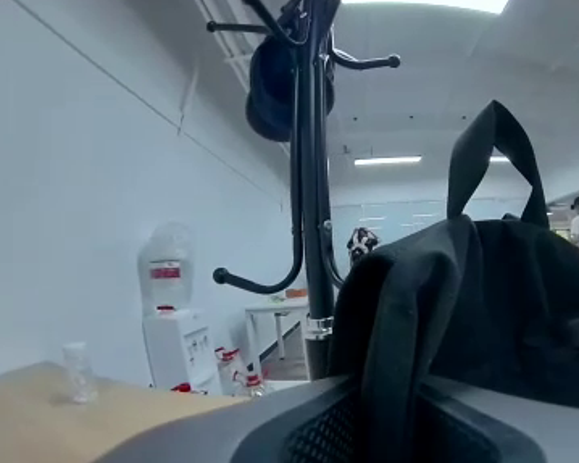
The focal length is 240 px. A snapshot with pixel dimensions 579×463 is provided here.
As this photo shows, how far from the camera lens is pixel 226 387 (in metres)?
1.555

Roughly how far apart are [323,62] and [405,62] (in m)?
3.385

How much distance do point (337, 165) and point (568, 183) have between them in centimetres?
501.5

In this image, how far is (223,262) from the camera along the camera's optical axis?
2.328 m

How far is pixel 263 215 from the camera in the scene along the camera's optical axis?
10.961ft

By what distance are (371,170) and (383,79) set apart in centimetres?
210.6

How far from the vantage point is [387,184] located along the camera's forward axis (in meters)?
4.773

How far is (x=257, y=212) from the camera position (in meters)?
3.172

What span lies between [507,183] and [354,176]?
138.61 inches

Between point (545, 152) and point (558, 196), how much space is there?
41.07 inches

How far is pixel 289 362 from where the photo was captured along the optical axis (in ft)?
8.367

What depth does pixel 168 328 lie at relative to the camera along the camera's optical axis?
4.319 ft

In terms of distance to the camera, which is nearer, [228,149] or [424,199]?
[228,149]

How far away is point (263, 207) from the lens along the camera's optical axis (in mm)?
3375

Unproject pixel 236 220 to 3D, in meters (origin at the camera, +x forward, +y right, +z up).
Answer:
(2.646, -0.551, 0.118)

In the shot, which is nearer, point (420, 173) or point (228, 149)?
point (228, 149)

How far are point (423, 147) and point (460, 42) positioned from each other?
2.678 meters

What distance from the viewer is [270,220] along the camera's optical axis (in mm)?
3558

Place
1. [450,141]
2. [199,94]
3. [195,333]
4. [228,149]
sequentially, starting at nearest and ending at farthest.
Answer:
[195,333]
[199,94]
[228,149]
[450,141]

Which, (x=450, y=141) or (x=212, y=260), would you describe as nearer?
(x=212, y=260)

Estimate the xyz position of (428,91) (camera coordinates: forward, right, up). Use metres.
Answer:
(3.075, 1.938, 2.245)

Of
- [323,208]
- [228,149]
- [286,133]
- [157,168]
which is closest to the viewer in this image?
[323,208]

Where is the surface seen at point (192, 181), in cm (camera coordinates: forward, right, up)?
(200.8, -77.3, 39.4)
